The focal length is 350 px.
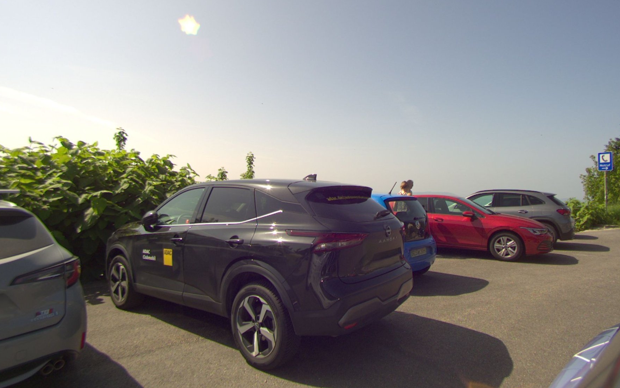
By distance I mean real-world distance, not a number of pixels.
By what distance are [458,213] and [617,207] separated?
1469 centimetres

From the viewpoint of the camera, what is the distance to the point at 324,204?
301 centimetres

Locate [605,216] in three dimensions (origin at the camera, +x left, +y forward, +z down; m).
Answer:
(-14.21, 17.00, 1.04)

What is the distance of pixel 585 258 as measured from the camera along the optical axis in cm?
777

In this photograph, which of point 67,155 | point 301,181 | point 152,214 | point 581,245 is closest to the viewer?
point 301,181

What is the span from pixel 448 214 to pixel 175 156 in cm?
647

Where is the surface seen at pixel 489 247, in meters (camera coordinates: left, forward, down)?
(-4.00, 7.85, 1.14)

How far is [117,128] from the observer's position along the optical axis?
11.8 metres

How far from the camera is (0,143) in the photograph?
6.64 metres

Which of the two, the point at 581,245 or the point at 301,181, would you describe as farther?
the point at 581,245

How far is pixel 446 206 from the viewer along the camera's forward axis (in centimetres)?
980

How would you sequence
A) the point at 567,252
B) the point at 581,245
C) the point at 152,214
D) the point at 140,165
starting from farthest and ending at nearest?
the point at 581,245
the point at 567,252
the point at 140,165
the point at 152,214

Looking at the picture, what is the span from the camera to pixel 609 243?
9.95 metres

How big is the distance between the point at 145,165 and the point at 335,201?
564 cm

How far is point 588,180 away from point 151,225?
1094 inches

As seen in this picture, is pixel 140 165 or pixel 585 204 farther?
pixel 585 204

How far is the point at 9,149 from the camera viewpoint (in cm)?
654

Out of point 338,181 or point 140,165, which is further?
point 140,165

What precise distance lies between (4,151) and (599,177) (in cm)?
2957

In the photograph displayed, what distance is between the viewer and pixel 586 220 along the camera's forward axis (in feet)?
53.6

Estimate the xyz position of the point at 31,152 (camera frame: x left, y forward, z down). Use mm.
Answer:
(5555, 6843, -797)

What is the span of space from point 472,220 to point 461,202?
55 cm

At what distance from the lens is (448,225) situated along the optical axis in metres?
8.34
